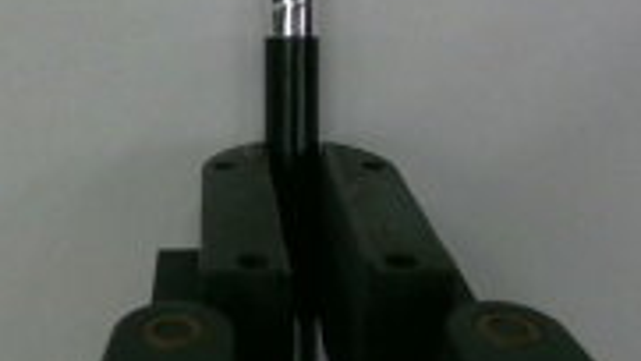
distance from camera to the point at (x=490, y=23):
0.11 meters.
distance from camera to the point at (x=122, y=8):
0.11 meters.
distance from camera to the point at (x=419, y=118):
0.11 meters.
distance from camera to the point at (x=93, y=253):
0.11 meters.
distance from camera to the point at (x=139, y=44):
0.11 meters.
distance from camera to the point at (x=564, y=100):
0.11 meters.
